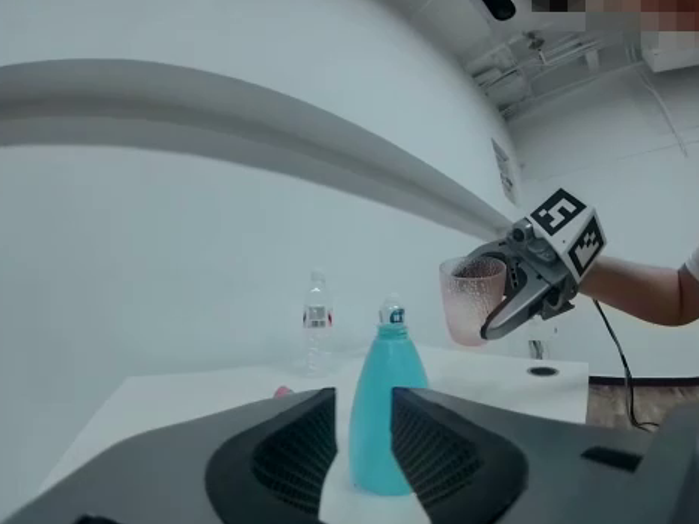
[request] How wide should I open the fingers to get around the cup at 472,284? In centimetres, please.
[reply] About 6.3 cm
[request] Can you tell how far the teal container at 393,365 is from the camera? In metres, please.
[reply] About 0.172 m
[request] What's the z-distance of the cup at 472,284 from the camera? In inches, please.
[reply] About 8.7 in
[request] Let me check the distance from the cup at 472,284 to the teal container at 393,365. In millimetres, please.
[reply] About 120 mm
